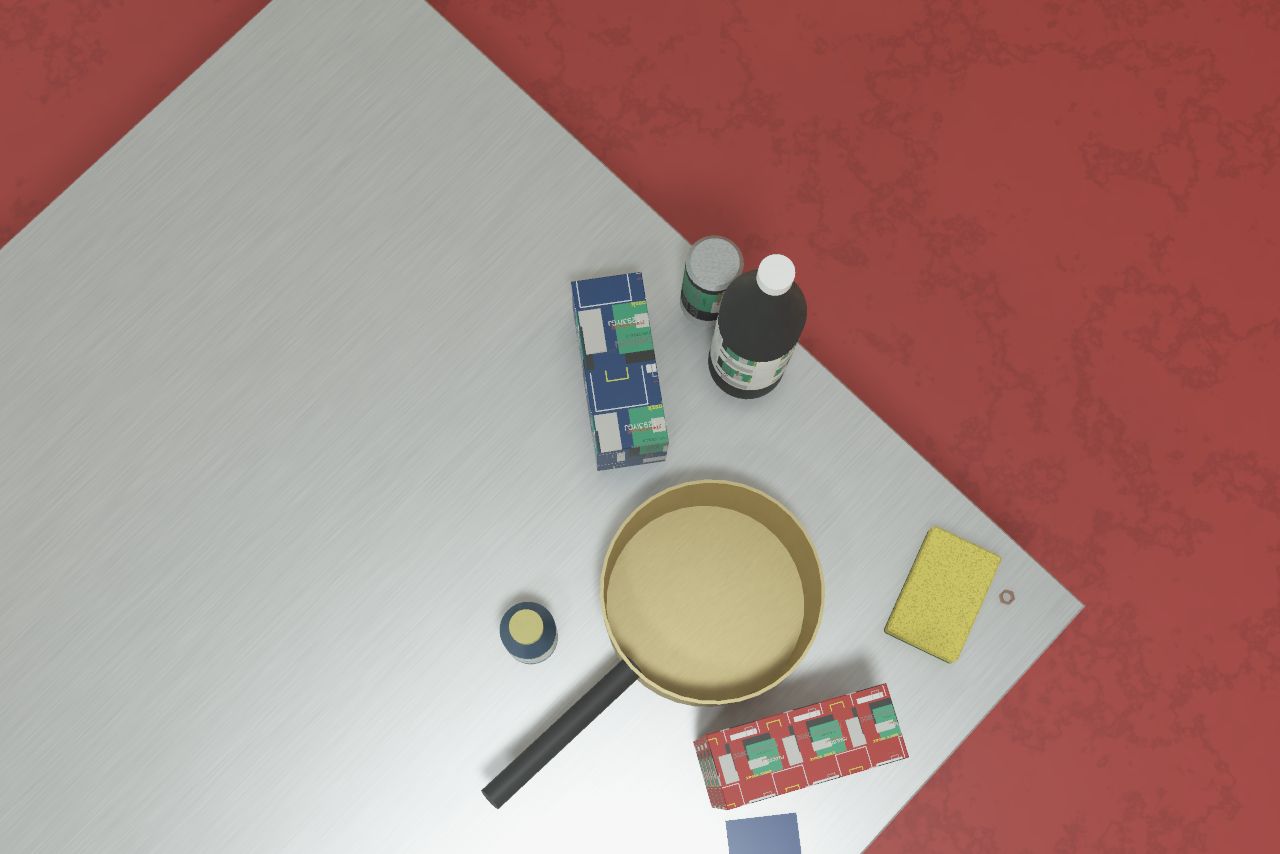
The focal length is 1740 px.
<question>Depth of the box at (619, 371) from the viewer, in feet? No need to be exact.</question>
<answer>About 5 ft</answer>
<question>the depth at the bottle at (757, 329), in feet? No need to be exact.</question>
<answer>About 5 ft</answer>
<question>Compute the depth of the sponge at (942, 595) in camera coordinates. Report lengths in feet. No need to be exact.</question>
<answer>About 5 ft</answer>
<question>please estimate depth for pixel (420, 330)
Report lengths in feet. No need to be exact.</question>
<answer>About 6 ft</answer>
<question>what depth is pixel (455, 337) at
Report lengths in feet. No need to be exact.</question>
<answer>About 6 ft</answer>
<question>Need to know if pixel (867, 18) is further from the camera than pixel (601, 397). Answer yes or no.</question>
<answer>Yes</answer>
<question>At what distance from the camera does pixel (625, 650) appear, in feet? No need to be exact.</question>
<answer>About 5 ft</answer>
